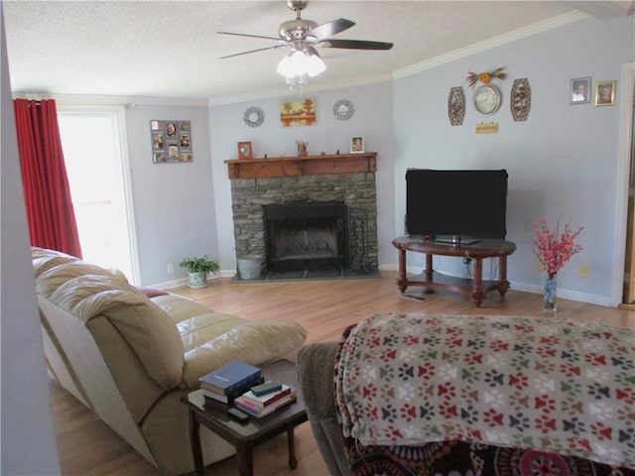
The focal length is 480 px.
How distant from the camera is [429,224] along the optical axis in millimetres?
4758

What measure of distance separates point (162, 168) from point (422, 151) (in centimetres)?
307

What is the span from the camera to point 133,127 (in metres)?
5.48

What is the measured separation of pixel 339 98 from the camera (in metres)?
5.84

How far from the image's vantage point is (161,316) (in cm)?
188

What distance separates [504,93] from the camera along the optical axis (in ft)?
15.3

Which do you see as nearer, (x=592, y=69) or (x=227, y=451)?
(x=227, y=451)

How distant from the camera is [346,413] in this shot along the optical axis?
1062mm

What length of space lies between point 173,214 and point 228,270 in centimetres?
104

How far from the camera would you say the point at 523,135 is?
181 inches

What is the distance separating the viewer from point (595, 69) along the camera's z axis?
3998mm

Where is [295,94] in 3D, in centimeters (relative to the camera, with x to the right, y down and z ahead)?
(-27, -176, 589)

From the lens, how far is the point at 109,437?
250 centimetres

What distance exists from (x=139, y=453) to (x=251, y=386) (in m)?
0.91

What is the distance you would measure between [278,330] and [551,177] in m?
3.27

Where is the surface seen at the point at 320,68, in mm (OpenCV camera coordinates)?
(23, -1107, 3139)

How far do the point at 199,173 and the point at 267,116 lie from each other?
1.10 meters

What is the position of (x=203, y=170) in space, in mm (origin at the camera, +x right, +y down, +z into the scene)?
(-1438, -860, 6074)

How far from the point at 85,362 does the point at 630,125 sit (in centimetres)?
422

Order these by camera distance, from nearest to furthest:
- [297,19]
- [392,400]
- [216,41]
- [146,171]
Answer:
[392,400] → [297,19] → [216,41] → [146,171]

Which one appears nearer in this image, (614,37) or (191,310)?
(191,310)

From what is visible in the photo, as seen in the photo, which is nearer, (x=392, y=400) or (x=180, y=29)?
(x=392, y=400)

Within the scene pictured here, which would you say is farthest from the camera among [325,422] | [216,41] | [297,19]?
[216,41]
